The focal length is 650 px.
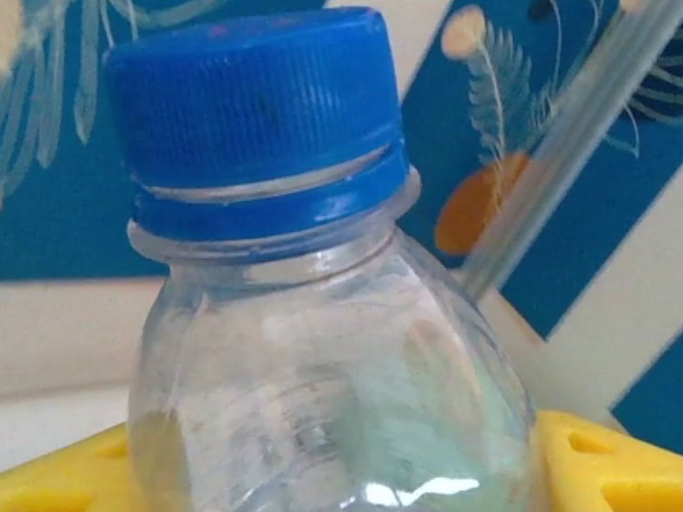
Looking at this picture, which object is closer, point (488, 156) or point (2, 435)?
point (2, 435)

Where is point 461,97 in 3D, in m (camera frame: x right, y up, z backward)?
(0.124, 0.166, -0.660)

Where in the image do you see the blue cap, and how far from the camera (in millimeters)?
[257, 115], 67 millimeters

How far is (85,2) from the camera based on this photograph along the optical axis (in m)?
0.417

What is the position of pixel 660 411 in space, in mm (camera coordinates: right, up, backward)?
(354, -172, -722)

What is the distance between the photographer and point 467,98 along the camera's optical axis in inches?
26.25

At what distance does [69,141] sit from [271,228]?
18.19 inches

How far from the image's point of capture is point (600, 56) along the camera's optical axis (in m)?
0.725

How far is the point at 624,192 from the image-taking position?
748 millimetres

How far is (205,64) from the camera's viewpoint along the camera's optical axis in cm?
6.6

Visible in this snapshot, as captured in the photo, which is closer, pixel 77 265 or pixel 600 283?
pixel 77 265

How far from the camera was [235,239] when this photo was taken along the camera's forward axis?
0.071m

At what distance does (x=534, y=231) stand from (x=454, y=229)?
0.368ft

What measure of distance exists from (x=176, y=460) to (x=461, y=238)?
0.791 m

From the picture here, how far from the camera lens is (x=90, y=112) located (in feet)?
1.553

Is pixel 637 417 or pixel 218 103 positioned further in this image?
pixel 637 417

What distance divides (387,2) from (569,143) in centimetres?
35.0

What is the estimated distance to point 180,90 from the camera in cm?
6.7
